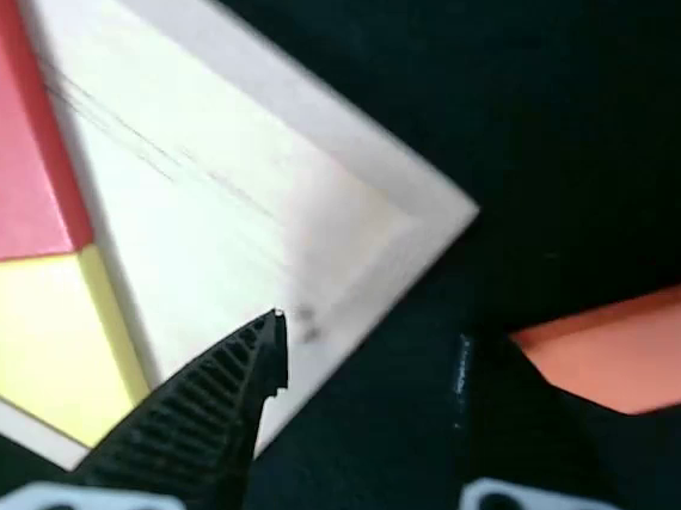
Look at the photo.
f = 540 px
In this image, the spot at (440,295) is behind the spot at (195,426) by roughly 3.5 cm.
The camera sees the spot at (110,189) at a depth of 12.0 cm.
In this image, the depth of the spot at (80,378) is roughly 13.8 cm.
